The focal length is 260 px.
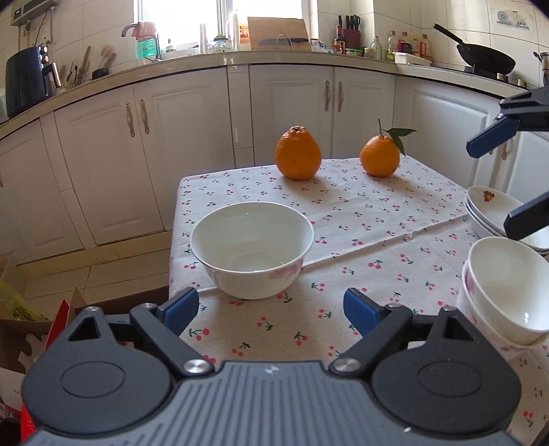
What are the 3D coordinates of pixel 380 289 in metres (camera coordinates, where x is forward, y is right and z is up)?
(0.233, 0.108, -0.058)

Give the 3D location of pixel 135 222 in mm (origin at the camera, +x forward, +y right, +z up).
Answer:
(1060, -630, 40)

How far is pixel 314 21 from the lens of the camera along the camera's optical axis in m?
1.196

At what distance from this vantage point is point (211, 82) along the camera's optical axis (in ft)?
2.786

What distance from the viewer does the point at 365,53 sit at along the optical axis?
116.9 cm

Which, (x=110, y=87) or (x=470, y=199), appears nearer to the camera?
(x=470, y=199)

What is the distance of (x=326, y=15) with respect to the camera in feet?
3.810

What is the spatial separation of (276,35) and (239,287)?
147.6 centimetres

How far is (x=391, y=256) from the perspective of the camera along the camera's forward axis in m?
0.271

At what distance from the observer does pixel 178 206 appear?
15.04 inches

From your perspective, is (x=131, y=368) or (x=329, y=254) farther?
(x=329, y=254)

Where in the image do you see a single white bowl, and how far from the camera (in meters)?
[252, 247], 0.273 meters

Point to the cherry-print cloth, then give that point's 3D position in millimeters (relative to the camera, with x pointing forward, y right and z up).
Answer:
(343, 268), at (260, 75, -39)

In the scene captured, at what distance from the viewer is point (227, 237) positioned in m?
0.258

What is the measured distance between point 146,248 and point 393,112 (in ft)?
4.722

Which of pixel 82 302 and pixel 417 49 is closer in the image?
pixel 82 302

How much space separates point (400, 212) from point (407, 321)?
1.024 ft

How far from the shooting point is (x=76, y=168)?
0.828m

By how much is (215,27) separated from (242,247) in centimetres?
147.8
